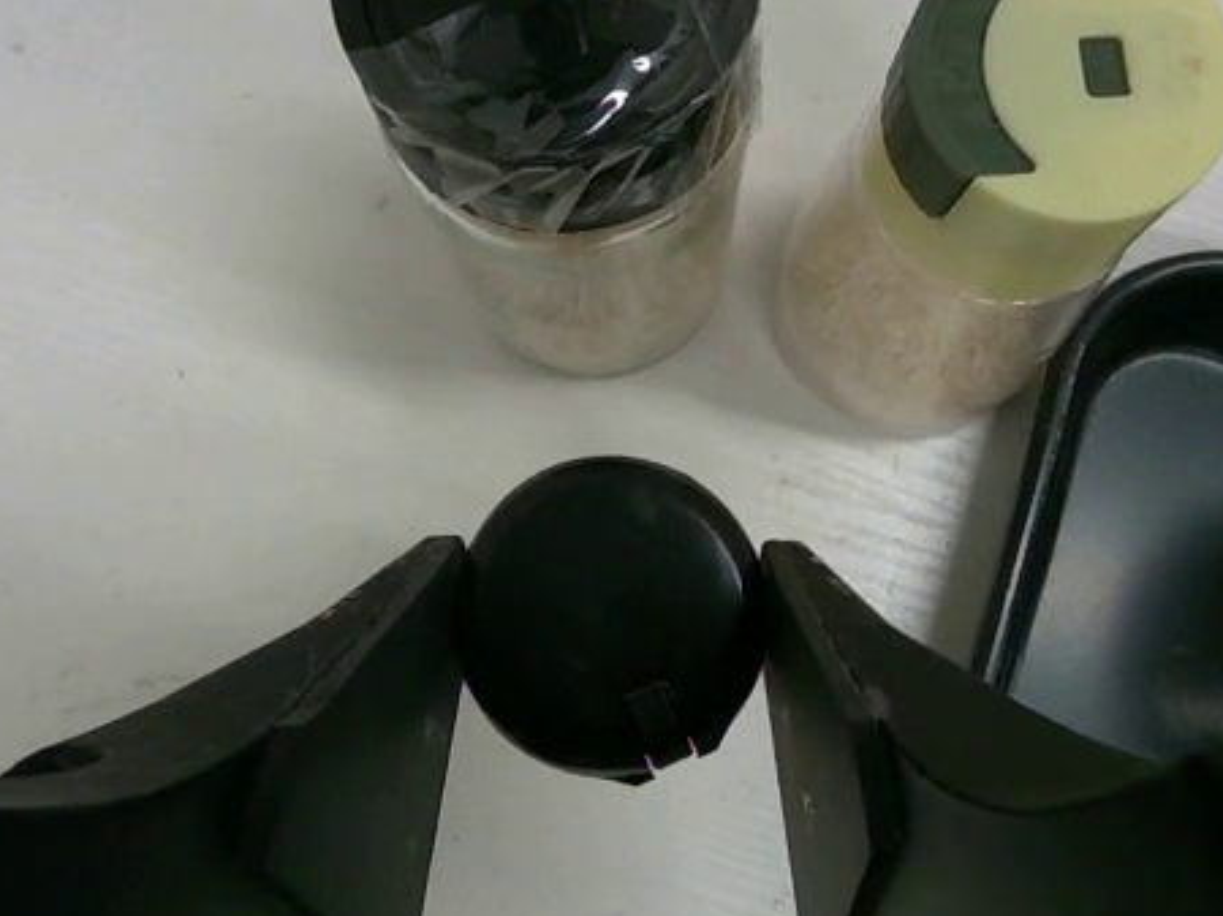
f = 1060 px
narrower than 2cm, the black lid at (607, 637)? no
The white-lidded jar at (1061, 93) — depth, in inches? about 5.8in
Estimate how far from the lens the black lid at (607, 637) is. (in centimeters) about 13.3cm
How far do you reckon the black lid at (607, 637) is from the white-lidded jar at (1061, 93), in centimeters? about 9.7cm
